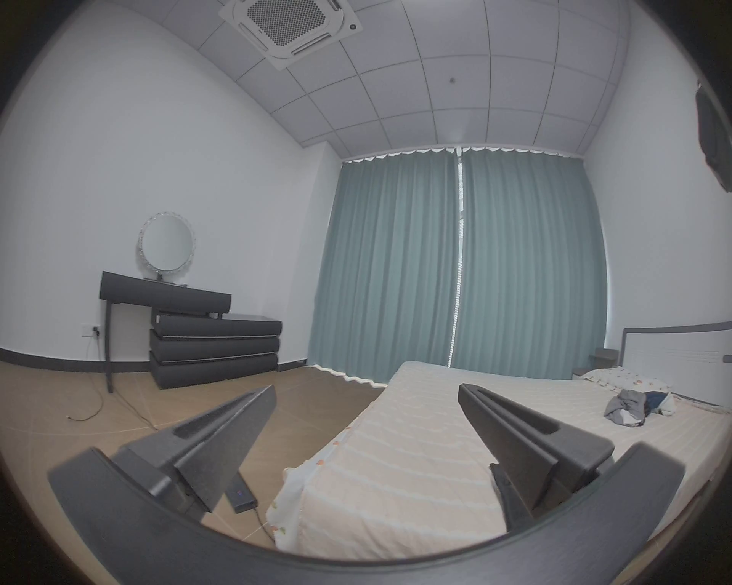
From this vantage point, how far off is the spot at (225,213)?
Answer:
about 1612 mm
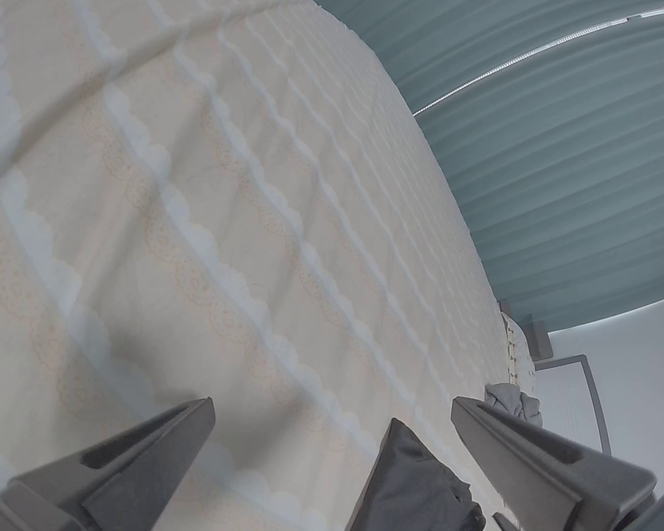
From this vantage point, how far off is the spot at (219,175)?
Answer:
about 160 mm
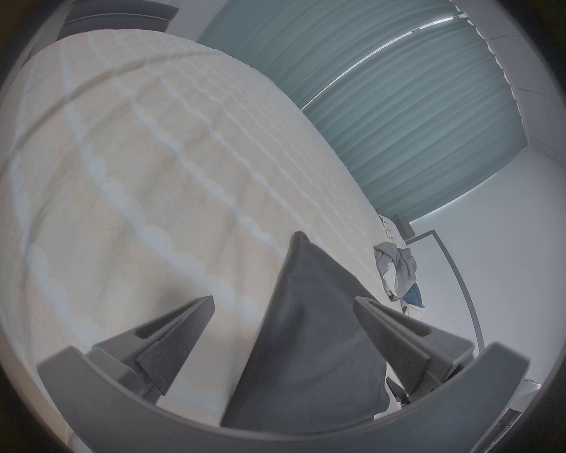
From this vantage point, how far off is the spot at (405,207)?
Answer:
about 1448 mm
